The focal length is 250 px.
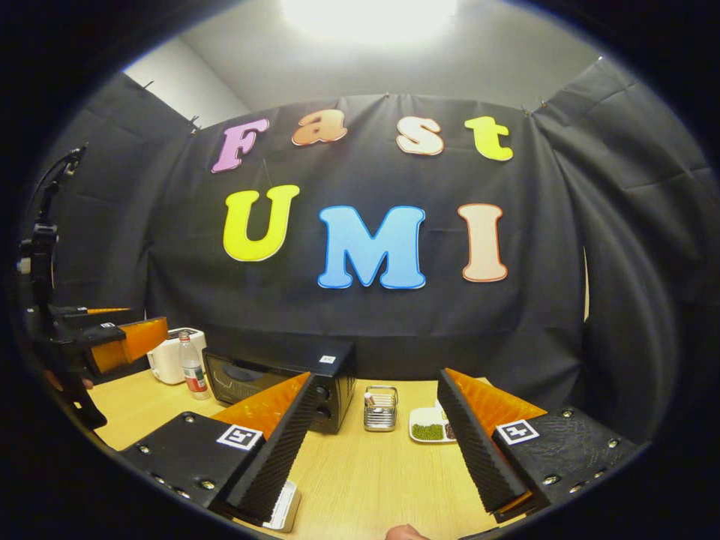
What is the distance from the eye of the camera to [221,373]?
0.43 metres

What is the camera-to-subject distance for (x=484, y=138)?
771 mm

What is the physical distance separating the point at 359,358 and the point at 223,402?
445 millimetres

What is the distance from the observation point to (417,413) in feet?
1.48

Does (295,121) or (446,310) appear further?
(295,121)

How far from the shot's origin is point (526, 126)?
2.490 ft

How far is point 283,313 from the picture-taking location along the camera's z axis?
770mm

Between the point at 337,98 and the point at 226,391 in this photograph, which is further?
the point at 337,98

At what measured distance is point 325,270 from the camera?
76.4 cm

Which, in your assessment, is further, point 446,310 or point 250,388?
point 446,310

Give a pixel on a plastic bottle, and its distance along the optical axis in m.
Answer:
(193,368), 0.448 m

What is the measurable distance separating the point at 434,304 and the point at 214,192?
1001 mm

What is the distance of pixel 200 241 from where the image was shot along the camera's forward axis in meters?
0.82

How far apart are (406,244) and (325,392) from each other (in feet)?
1.77

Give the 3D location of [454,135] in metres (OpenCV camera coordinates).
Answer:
(0.374, -0.630, 0.784)

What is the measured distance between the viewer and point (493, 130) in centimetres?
77.3

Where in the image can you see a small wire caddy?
(379,409)

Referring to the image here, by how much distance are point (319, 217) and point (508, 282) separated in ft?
2.25

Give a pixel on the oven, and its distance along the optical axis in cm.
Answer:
(250,379), 41.5 cm

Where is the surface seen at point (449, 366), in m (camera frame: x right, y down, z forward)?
(0.285, 0.352, 0.677)
